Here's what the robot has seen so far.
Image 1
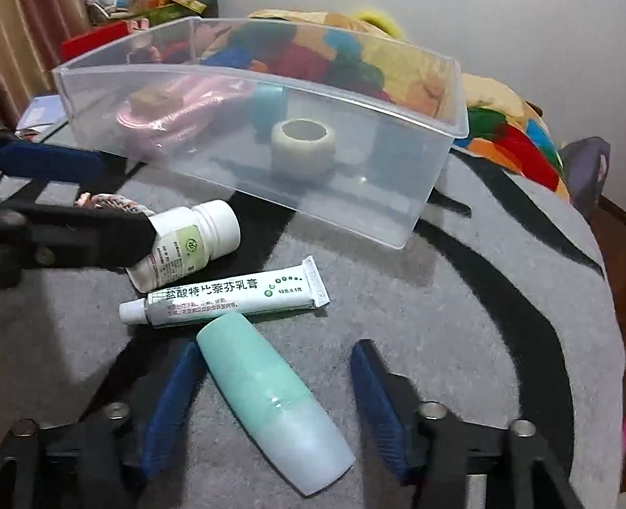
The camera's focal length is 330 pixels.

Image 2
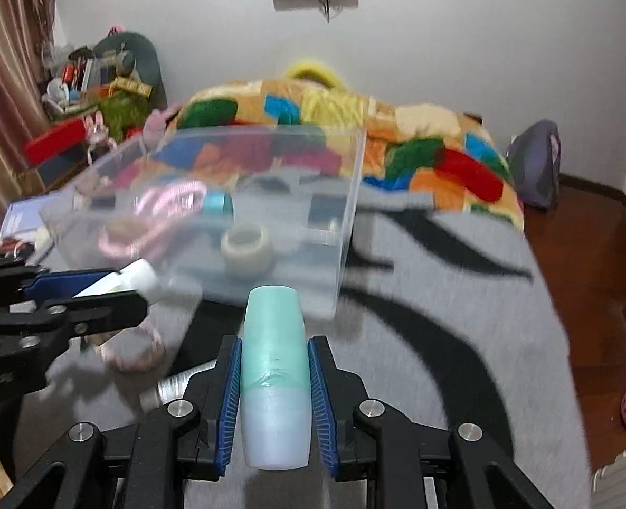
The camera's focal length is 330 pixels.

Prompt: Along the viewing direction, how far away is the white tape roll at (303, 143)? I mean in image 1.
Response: Looking through the camera, the white tape roll at (303, 143) is about 140 mm away.

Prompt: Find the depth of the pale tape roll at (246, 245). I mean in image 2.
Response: From the lens, the pale tape roll at (246, 245) is about 184 mm away.

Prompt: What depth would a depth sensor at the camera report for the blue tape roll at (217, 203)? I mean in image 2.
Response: From where the picture was taken, the blue tape roll at (217, 203) is about 258 mm away.

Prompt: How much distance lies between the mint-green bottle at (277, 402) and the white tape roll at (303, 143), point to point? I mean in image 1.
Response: The straight-line distance between the mint-green bottle at (277, 402) and the white tape roll at (303, 143) is 106 mm.

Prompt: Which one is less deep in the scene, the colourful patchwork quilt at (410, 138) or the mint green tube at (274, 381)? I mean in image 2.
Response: Of the colourful patchwork quilt at (410, 138) and the mint green tube at (274, 381), the one in front from the camera's view is the mint green tube.

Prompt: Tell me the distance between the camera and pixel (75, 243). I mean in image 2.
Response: Measured from the camera, pixel (75, 243) is 221 mm away.

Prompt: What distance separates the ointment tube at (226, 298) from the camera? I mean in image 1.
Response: The scene depth at the ointment tube at (226, 298) is 120 mm.

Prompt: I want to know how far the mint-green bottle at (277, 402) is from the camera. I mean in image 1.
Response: The mint-green bottle at (277, 402) has a depth from the camera of 95 mm.

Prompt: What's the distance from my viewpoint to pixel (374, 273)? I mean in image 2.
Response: Pixel (374, 273) is at a depth of 243 mm.

